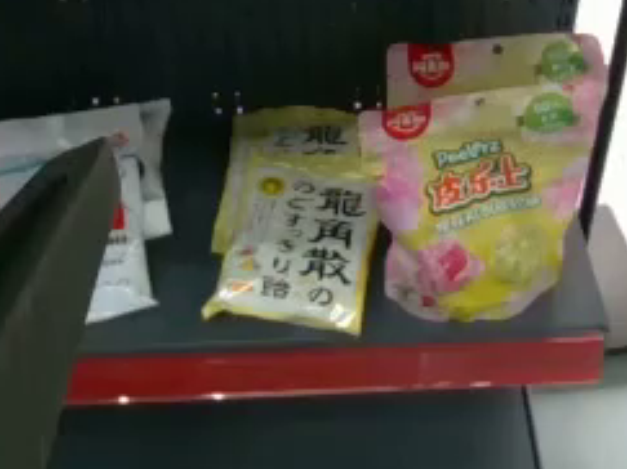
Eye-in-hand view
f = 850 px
1. Which of these is closer to the viewer: the pink-and-green pouch at <494, 186> or the surface at <545, 3>?
A) the surface at <545, 3>
B) the pink-and-green pouch at <494, 186>
B
2. Distance from the pink-and-green pouch at <494, 186> to the surface at <545, 3>?
A) 24.6 centimetres
B) 14.8 centimetres
C) 5.4 centimetres
D) 8.9 centimetres
A
3. If I'm looking through this camera, how far away is the white bag at <153, 186>?
A) 154.7 centimetres
B) 78.7 centimetres
B
4. For this image, determine the depth of the yellow-green packet at <295, 220>.
A) 74.6 centimetres
B) 7.3 centimetres
C) 34.4 centimetres
D) 15.8 centimetres
A
5. Estimate the distance that separates the white bag at <153, 186> and the surface at <184, 50>.
A) 13.9 centimetres
B) 21.4 centimetres
C) 9.1 centimetres
A
